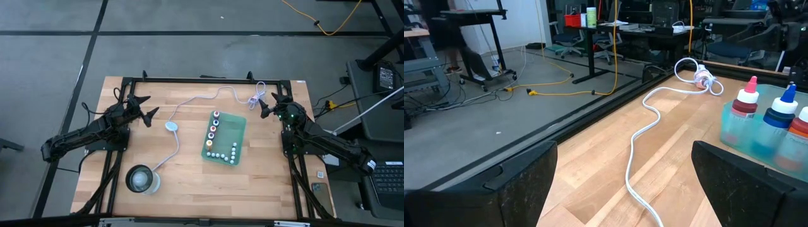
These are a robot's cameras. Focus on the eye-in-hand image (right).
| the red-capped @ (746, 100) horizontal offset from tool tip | Right 21 centimetres |
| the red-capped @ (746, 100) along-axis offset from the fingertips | 21 centimetres |
